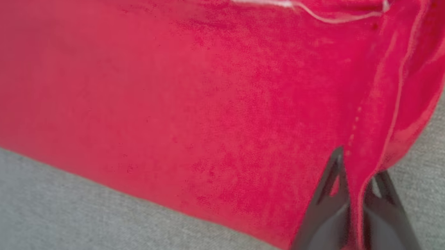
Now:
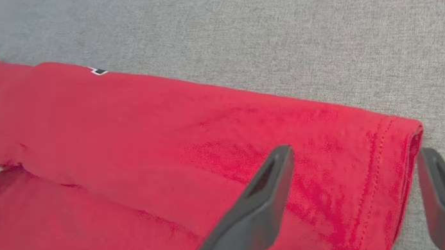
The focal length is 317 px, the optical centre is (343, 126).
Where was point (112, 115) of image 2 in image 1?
[17, 110]
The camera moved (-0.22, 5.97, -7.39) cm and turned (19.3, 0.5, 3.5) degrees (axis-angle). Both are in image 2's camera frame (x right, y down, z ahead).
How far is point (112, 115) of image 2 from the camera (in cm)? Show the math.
Match in image 1: (17, 110)
Lens distortion: too large to triangulate
Depth by eye ≈ 21.6 cm
